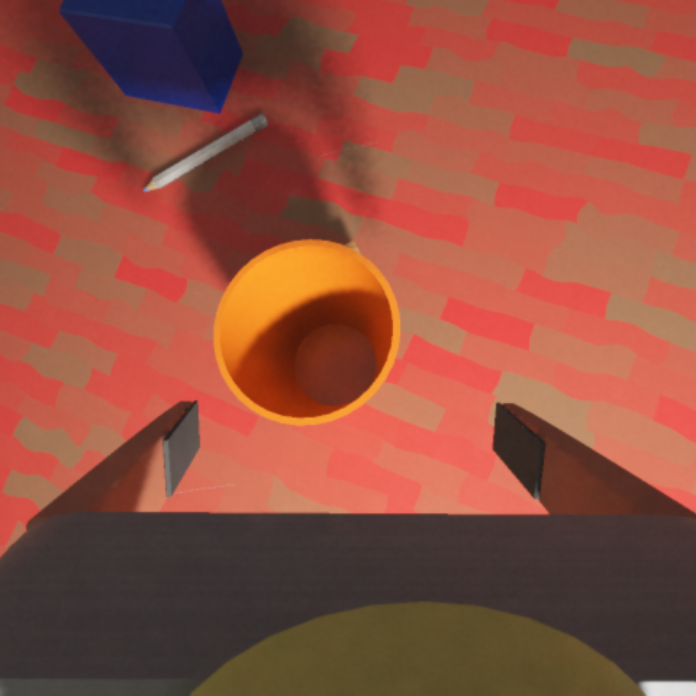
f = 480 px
Operator: Straight-line distance, gripper fingertips to the cup at (306, 332)?
(1) 24.3cm
(2) 14.3cm
(3) 41.2cm
(4) 69.9cm
Robot: 2
Operator: The pencil at (208, 152) — how much sideways and how much up or down to line up?
(1) left: 8.8cm; down: 12.3cm
(2) left: 8.8cm; up: 12.3cm
(3) right: 8.8cm; up: 12.3cm
(4) right: 8.8cm; down: 12.3cm
Robot: 2
Operator: How far above or below the gripper's pointing line does the block at (161, 48) sit in the in-hand camera?
(1) up: 18.0cm
(2) down: 18.0cm
Robot: 1
Operator: Left or right: which way must the jaws travel to line up with point (686, 340)?
(1) right
(2) left
Robot: 1
Operator: What direction, left or right, puts the gripper in line with the block at (161, 48)?
(1) right
(2) left
Robot: 2
Operator: How far in the gripper's pointing direction does the pencil at (208, 152) lie beyond the fingertips?
(1) 20.6cm
(2) 9.4cm
Robot: 1
Operator: Move the end effector until it points at point (309, 284) — how far in each direction, sideways and vertical?
(1) left: 1.4cm; down: 4.0cm
(2) left: 1.4cm; up: 4.0cm
Robot: 2
